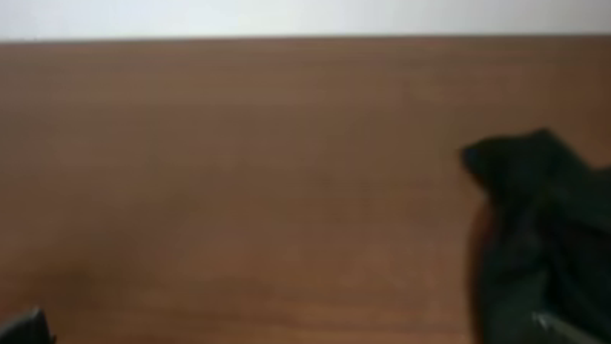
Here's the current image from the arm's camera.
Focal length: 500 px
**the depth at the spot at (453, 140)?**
47.9 cm

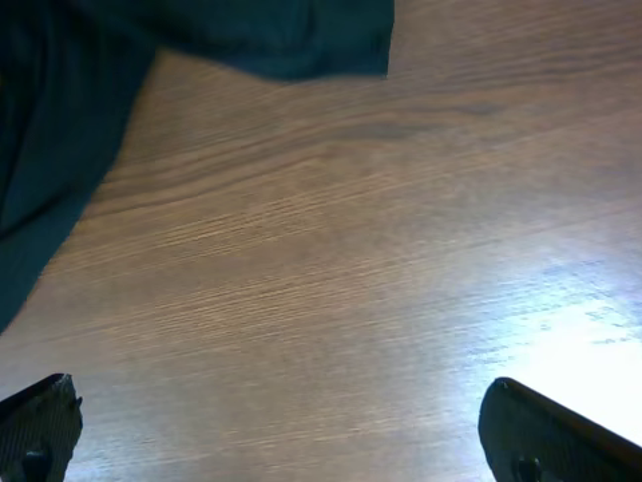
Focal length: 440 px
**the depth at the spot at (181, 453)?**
30.2 cm

